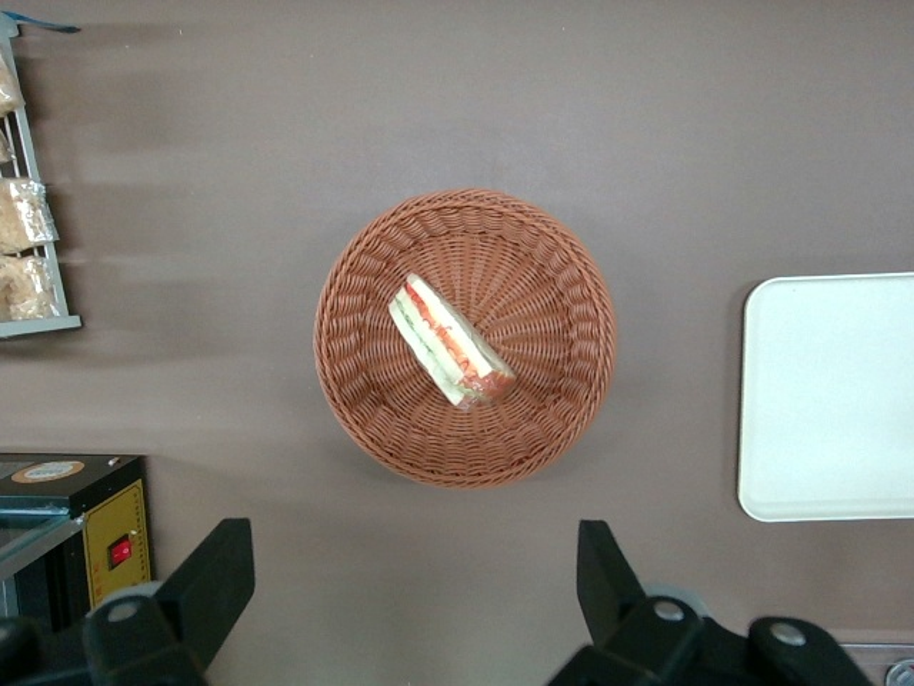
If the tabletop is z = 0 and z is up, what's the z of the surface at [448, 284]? 0.016 m
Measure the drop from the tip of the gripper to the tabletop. 0.434 m
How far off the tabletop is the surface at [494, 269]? 0.016 m
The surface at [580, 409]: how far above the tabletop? 0.051 m
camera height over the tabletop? 0.588 m
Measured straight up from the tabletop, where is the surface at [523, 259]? 0.015 m
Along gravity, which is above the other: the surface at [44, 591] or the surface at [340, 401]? the surface at [44, 591]
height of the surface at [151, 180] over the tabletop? 0.000 m
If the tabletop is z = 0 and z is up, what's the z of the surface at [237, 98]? 0.000 m
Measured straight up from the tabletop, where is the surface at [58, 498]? 0.112 m
